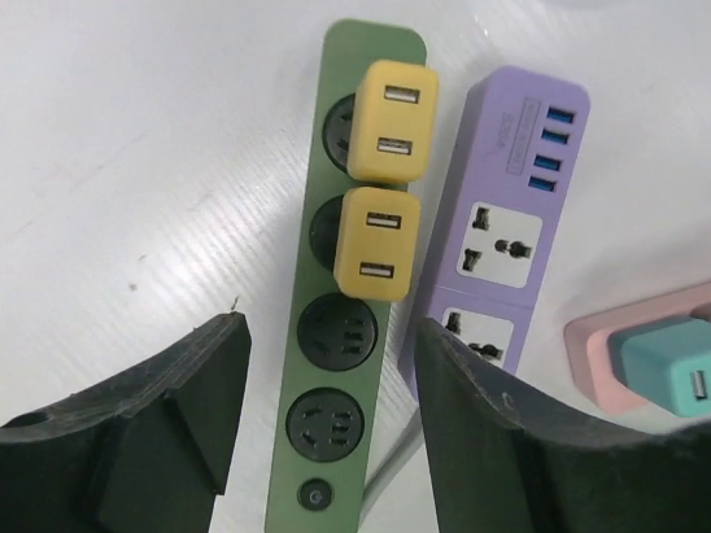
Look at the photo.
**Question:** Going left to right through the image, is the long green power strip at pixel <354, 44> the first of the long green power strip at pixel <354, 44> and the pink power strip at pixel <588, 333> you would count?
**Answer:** yes

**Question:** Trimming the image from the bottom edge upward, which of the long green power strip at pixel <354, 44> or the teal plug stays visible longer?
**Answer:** the long green power strip

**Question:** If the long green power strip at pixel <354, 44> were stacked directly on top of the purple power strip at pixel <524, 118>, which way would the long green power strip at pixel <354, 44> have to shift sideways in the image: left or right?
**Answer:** right

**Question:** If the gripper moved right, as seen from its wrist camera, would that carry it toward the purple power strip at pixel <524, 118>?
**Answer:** yes

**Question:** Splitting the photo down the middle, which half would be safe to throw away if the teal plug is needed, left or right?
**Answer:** left

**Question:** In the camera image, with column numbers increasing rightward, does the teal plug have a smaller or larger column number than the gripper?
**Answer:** larger

